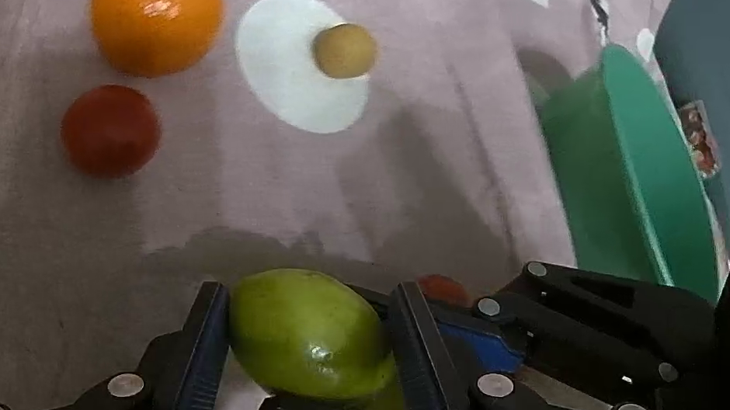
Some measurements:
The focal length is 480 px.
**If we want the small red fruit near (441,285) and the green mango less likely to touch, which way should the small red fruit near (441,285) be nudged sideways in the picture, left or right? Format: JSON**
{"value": "right"}

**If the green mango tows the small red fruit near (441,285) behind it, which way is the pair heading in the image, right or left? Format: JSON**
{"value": "left"}

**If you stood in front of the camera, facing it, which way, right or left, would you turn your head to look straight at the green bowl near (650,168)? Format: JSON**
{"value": "left"}

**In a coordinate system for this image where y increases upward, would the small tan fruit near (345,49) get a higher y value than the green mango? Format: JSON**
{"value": "yes"}

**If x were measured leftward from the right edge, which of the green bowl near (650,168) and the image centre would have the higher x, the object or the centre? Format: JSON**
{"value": "the centre"}

